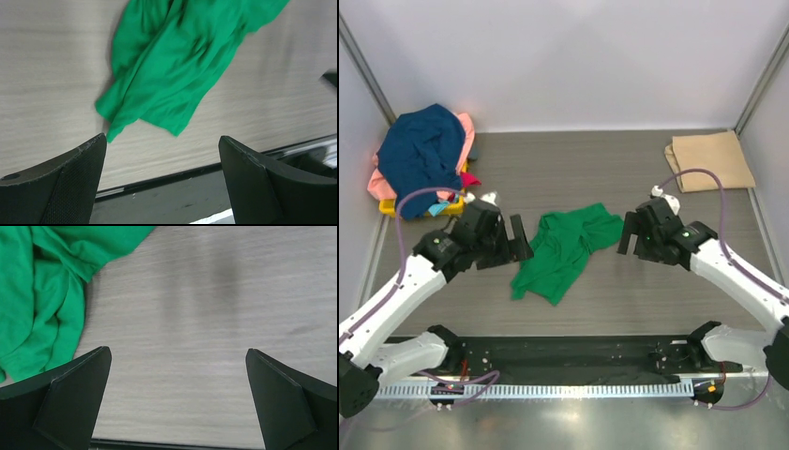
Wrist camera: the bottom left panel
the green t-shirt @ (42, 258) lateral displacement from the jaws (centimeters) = left 13.5
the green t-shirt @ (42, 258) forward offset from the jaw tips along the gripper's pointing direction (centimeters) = 11.6
